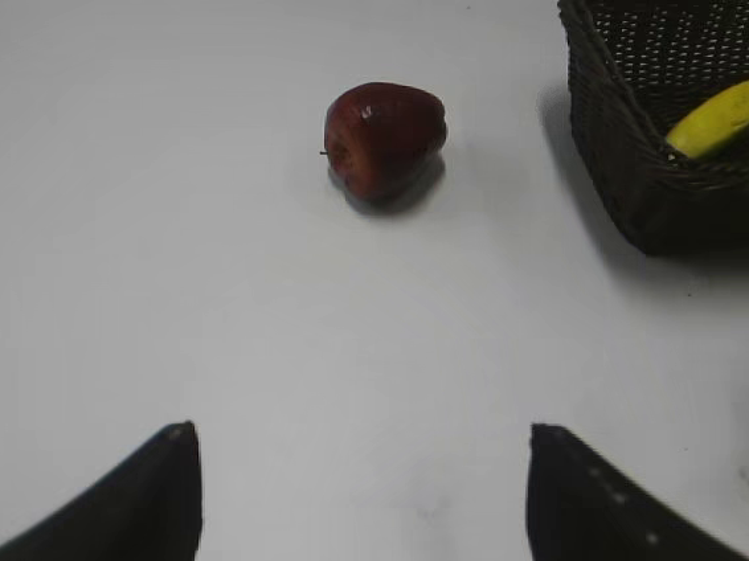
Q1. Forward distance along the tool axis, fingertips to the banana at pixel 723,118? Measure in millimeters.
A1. 343

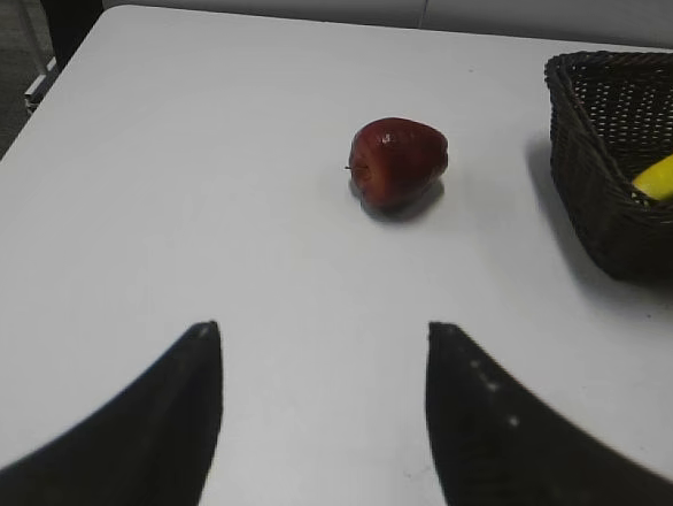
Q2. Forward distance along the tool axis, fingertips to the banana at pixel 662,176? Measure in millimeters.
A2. 334

